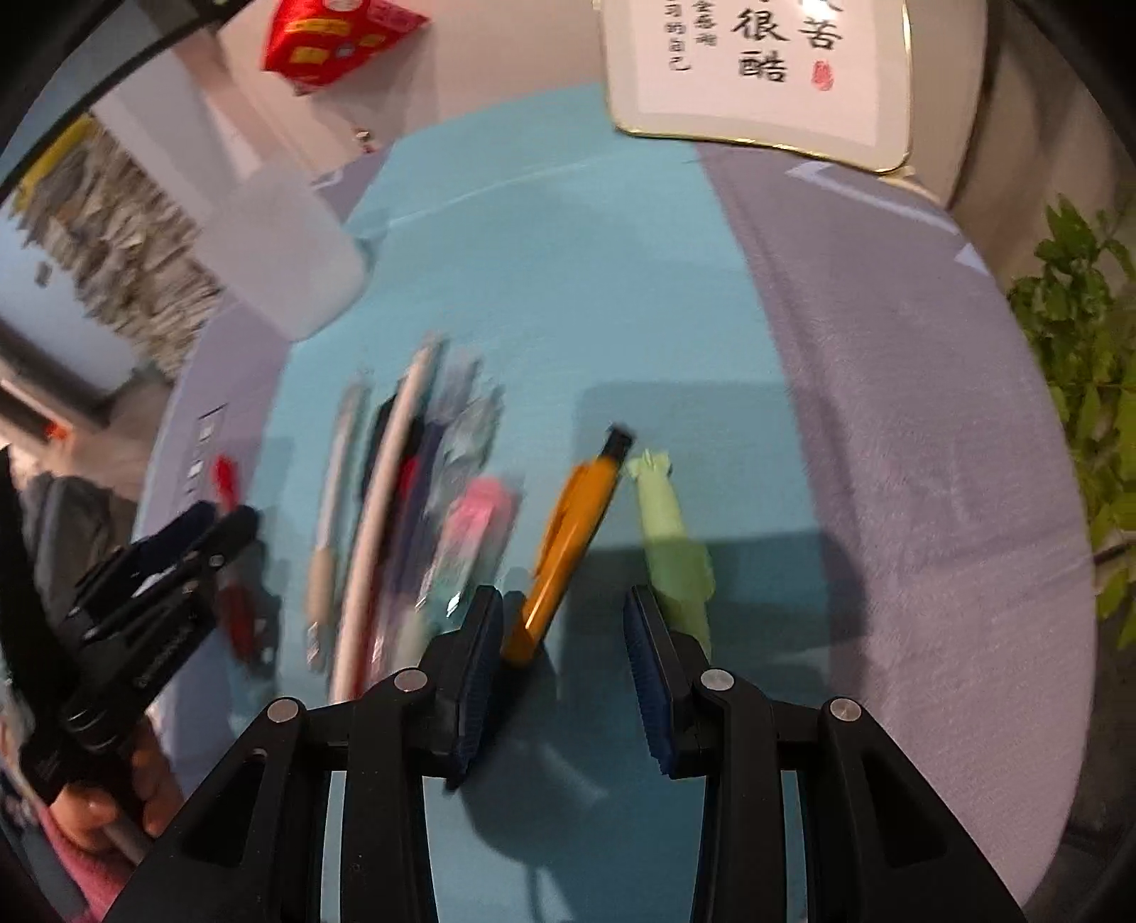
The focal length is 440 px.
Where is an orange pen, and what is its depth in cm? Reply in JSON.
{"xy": [586, 498], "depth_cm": 13.5}
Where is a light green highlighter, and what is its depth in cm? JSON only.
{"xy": [680, 571], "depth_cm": 11.8}
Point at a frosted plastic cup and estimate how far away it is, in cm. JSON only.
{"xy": [274, 245], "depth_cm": 15.9}
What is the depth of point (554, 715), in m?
0.120
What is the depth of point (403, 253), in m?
0.222
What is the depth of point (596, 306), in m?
0.169
